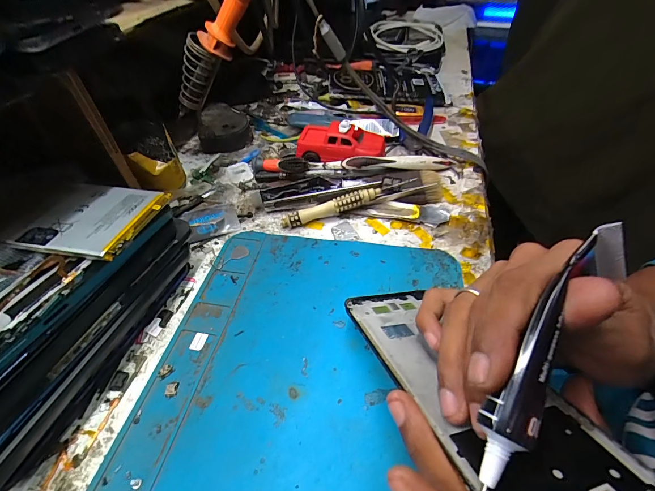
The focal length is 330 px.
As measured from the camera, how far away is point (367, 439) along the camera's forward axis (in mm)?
182

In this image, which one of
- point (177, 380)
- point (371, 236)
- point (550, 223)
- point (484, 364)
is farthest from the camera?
point (550, 223)

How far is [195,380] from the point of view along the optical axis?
20.9 cm

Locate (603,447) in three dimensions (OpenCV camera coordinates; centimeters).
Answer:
(11.2, 8.2, 13.4)

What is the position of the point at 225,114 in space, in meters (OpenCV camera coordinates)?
(-0.132, -0.170, 0.427)

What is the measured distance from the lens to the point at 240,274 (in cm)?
26.6

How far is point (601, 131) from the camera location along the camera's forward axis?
512 millimetres

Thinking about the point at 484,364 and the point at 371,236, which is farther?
the point at 371,236

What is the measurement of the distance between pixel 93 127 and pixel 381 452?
0.988 ft

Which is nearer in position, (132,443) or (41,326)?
(41,326)

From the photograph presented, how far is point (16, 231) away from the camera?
0.191 m

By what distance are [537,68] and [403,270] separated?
0.471 meters

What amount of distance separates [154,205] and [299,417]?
0.519 feet

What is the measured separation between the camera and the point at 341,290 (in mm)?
250

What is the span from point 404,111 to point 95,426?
44.2 cm

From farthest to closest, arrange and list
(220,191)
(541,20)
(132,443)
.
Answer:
(541,20)
(220,191)
(132,443)

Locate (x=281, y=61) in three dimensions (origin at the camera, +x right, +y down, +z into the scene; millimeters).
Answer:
(-80, -323, 578)

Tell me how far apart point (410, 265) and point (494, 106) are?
435 millimetres

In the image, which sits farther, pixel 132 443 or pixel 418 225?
pixel 418 225

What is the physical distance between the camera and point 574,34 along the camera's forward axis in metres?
0.485

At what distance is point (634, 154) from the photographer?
500mm

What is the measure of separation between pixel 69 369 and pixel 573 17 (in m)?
0.702

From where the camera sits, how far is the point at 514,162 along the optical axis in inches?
22.68
